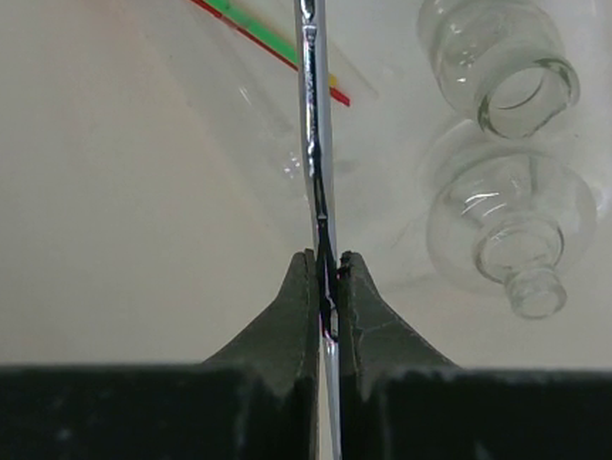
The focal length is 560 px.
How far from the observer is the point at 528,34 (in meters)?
0.182

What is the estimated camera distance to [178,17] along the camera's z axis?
0.766 feet

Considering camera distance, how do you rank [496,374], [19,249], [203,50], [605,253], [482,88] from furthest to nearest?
1. [19,249]
2. [605,253]
3. [203,50]
4. [482,88]
5. [496,374]

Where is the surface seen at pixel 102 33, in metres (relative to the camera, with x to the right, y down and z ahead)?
(-0.087, -0.084, 0.238)

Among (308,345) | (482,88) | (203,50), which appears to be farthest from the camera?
(203,50)

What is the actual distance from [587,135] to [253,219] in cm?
18.1

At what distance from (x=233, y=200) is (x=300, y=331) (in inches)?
8.27

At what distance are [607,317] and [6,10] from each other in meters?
0.311

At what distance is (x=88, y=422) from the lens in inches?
1.33

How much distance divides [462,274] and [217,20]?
18.2 centimetres

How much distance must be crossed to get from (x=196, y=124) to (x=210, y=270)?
9.6cm

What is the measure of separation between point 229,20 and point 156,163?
0.084 meters

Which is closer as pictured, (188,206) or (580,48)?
(580,48)

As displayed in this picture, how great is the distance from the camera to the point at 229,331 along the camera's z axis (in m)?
0.362

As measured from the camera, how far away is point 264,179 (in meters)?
0.288

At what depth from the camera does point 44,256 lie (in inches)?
12.50

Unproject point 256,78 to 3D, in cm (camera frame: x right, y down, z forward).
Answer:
(-2.3, -6.9, 25.2)

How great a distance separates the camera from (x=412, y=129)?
271 mm

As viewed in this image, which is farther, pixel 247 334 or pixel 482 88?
pixel 482 88

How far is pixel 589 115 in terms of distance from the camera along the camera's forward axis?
268mm

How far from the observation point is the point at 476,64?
184mm

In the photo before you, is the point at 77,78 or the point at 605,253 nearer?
the point at 77,78

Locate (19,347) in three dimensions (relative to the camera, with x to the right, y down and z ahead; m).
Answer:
(-0.180, 0.073, 0.363)
